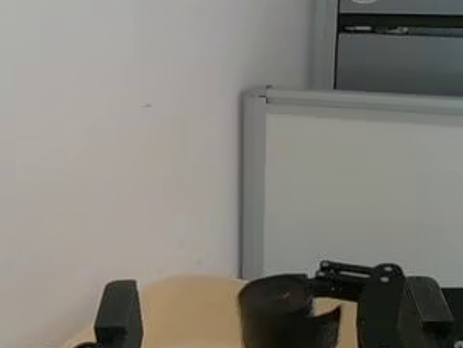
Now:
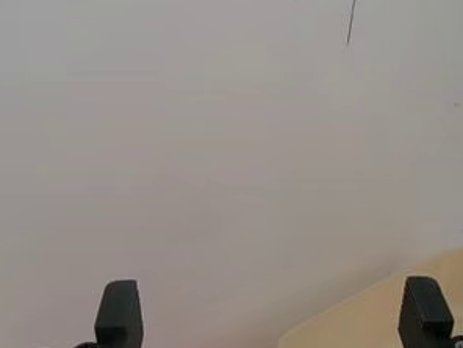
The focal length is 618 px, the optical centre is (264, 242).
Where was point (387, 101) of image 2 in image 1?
[49, 110]
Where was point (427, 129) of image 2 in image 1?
[115, 138]
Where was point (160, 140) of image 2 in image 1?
out of view
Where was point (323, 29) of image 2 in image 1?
out of view
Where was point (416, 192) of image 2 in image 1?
[112, 214]
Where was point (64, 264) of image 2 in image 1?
out of view
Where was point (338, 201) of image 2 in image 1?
out of view
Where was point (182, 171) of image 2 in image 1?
out of view
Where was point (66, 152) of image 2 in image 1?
out of view
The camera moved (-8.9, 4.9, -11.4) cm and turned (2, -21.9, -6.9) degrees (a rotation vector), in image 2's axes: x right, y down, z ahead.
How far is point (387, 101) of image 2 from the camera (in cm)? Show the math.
Match in image 1: (49, 110)
Lens distortion: small
With the camera's turn undone = (49, 110) rotated by (-2, 21.9, 6.9) degrees = (308, 129)
Shift in x = 308 - 387 = -79 px
Pixels from centre = 308 - 264 = 44 px
Depth = (focal length * move right - pixels from centre * move ahead) / shift = (618 * (-8.9) - 44 * (-11.4)) / (-79) = (-5500.2 - (-501.6)) / (-79) = -4998.6 / (-79) = 63.3 cm
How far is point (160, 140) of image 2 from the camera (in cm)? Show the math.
Match in image 1: out of view, so can't triangulate
Depth ≈ 44.1 cm
